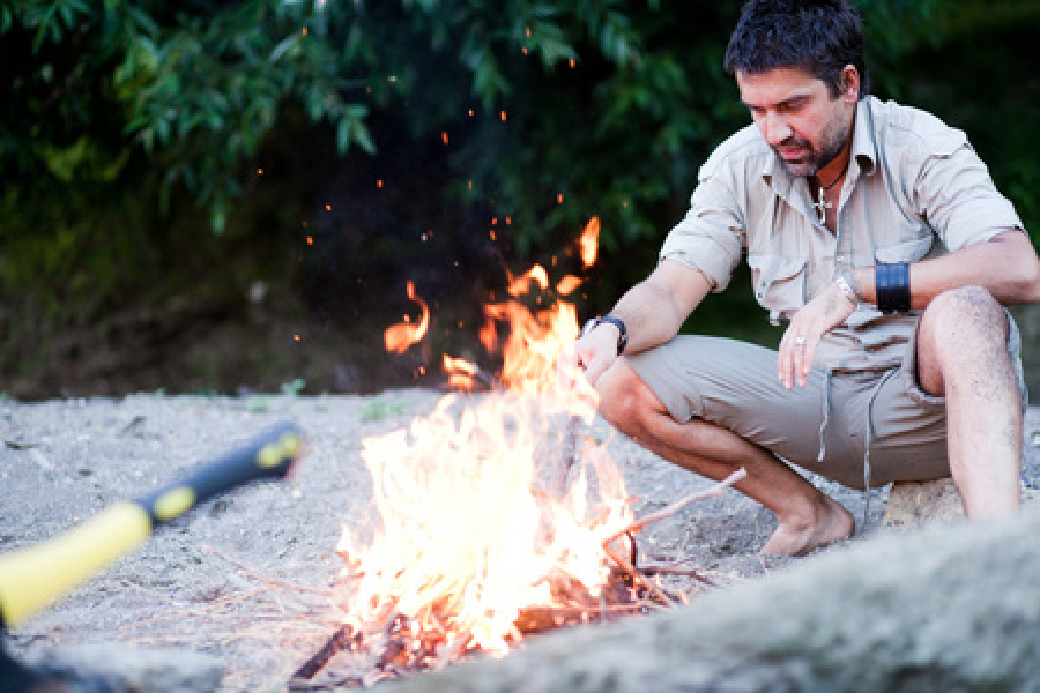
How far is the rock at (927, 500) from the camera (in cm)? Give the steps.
Edges: (884, 510), (962, 502)
True span ≈ 22.7 cm
Span in pixels = sqrt((962 - 884)^2 + (510 - 502)^2) = 78 px
Focal length ≈ 1080 px
Depth = focal length * true span / span in pixels = 1080 * 22.7 / 78 = 314.3 cm
